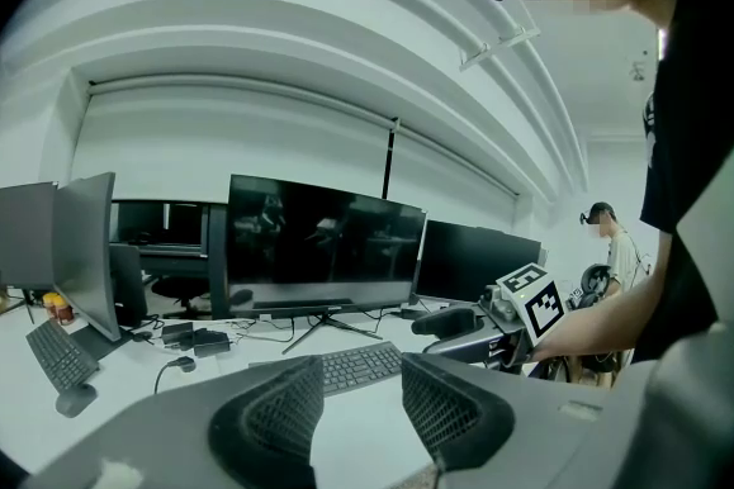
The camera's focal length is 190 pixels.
In the real world, how wide is the wide monitor at (307, 250)?

About 36.2 cm.

